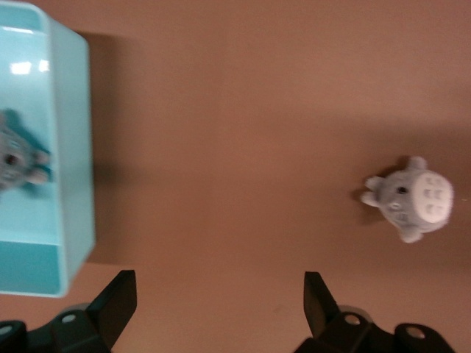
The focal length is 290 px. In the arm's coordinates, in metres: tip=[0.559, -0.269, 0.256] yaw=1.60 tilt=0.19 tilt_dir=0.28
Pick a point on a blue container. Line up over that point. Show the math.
Blue container: pixel (46, 218)
Spot straight below the gripper: (221, 175)
Error right in the picture ~ -0.264 m
Error up in the picture ~ -0.059 m
Picture right, in the arm's axes = (cos(yaw), sin(yaw)) = (cos(1.60), sin(1.60)) = (-0.029, 1.000)
Picture up, in the arm's axes = (-sin(yaw), cos(yaw)) = (-1.000, -0.029)
Move = error right * picture right + error up * picture up = -0.264 * (-0.029, 1.000) + (-0.059) * (-1.000, -0.029) = (0.067, -0.262) m
New position = tip + move = (0.559, -0.269) + (0.067, -0.262) = (0.626, -0.531) m
Length of the move = sqrt(0.067**2 + (-0.262)**2) = 0.270 m
Lined up before moving (within 0.02 m)? 0.270 >= 0.02, so no
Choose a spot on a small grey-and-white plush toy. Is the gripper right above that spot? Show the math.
Small grey-and-white plush toy: pixel (414, 196)
Spot straight below the gripper: (221, 175)
Error right in the picture ~ 0.250 m
Error up in the picture ~ -0.022 m
Picture right, in the arm's axes = (cos(yaw), sin(yaw)) = (cos(1.60), sin(1.60)) = (-0.029, 1.000)
Picture up, in the arm's axes = (-sin(yaw), cos(yaw)) = (-1.000, -0.029)
Move = error right * picture right + error up * picture up = 0.250 * (-0.029, 1.000) + (-0.022) * (-1.000, -0.029) = (0.015, 0.251) m
New position = tip + move = (0.559, -0.269) + (0.015, 0.251) = (0.574, -0.018) m
Length of the move = sqrt(0.015**2 + 0.251**2) = 0.251 m
Lined up (within 0.02 m)? 0.251 >= 0.02, so no
